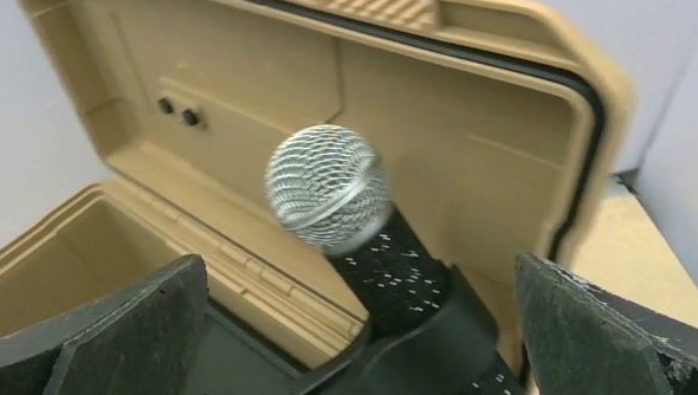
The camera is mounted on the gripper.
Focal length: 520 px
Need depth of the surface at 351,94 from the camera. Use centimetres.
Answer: Around 27.8 centimetres
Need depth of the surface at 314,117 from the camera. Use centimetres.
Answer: Around 31.3 centimetres
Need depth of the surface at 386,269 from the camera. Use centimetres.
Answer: Around 21.9 centimetres
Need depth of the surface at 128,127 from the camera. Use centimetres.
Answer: Around 50.1 centimetres
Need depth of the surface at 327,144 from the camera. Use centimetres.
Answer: Around 20.6 centimetres
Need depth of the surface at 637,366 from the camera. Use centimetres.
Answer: Around 7.9 centimetres
